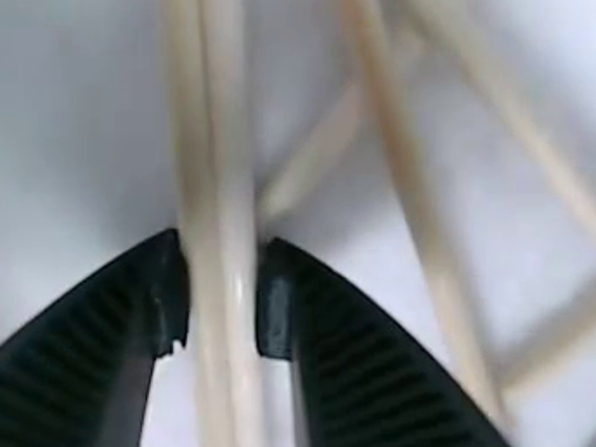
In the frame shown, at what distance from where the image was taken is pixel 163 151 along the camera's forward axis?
0.374 ft

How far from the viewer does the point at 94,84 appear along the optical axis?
108mm

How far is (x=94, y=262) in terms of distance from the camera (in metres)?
0.12

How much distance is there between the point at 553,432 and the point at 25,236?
3.87 inches

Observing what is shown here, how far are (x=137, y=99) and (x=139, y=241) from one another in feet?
0.07

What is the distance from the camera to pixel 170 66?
0.11 meters

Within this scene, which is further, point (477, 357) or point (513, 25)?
point (477, 357)

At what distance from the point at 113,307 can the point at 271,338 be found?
24 mm

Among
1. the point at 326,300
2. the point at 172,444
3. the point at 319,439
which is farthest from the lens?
the point at 172,444

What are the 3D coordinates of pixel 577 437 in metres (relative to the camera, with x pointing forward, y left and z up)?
(0.148, -0.050, -0.038)

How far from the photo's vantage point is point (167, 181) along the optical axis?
116mm

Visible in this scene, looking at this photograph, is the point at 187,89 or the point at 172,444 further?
the point at 172,444

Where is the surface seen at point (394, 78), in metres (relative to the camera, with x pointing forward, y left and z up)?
(0.114, -0.014, 0.021)

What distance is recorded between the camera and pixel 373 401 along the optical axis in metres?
0.10

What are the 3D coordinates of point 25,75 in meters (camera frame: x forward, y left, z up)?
(0.106, 0.038, 0.021)

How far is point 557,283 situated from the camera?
0.440 feet

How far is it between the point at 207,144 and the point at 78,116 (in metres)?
0.02

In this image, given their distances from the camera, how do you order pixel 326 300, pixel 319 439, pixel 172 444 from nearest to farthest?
pixel 319 439 < pixel 326 300 < pixel 172 444

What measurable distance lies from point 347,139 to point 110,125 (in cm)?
3.5

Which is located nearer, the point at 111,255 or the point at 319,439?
the point at 319,439

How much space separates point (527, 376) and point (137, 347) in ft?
0.23

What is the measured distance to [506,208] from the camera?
127 mm

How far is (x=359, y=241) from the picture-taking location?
0.12 metres
